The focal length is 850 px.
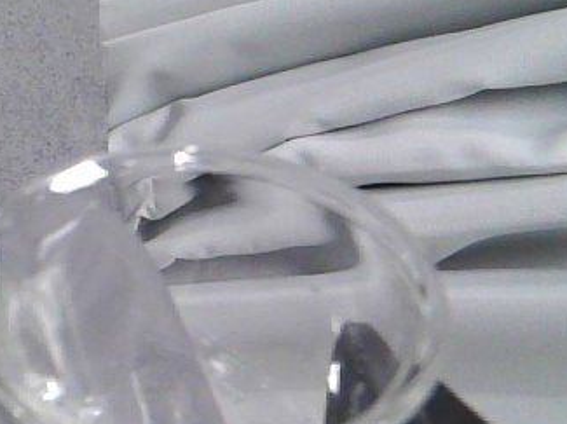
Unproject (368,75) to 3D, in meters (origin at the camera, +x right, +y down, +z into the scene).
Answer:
(0.052, -0.083, 0.527)

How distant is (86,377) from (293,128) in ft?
1.406

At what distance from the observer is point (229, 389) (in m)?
0.119

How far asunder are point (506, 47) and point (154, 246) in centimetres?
39.5

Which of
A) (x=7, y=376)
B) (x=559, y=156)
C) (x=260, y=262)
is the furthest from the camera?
(x=559, y=156)

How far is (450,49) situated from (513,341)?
17.3cm

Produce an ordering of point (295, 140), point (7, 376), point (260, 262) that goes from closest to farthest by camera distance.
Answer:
point (7, 376)
point (260, 262)
point (295, 140)

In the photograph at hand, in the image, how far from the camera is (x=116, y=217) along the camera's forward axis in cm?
12.6

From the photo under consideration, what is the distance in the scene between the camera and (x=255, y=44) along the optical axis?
560 millimetres

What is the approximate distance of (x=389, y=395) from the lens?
0.098 m

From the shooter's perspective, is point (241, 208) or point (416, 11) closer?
point (241, 208)

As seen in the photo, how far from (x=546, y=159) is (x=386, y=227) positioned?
4.12 inches

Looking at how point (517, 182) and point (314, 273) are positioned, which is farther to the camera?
point (517, 182)

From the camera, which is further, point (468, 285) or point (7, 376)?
point (468, 285)

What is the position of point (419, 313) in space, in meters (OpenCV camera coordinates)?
(0.066, 0.050, 0.437)

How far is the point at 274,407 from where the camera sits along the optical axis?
0.117m

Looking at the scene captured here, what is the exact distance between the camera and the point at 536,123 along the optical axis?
0.513 metres

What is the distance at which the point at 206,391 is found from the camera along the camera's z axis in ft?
0.380

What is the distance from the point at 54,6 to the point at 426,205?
0.870 ft

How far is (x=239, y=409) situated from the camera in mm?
117

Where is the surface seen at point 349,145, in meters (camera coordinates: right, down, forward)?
(0.040, -0.040, 0.523)

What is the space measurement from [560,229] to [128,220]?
1.339 ft

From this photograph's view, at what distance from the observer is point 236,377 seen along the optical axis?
12.1 cm
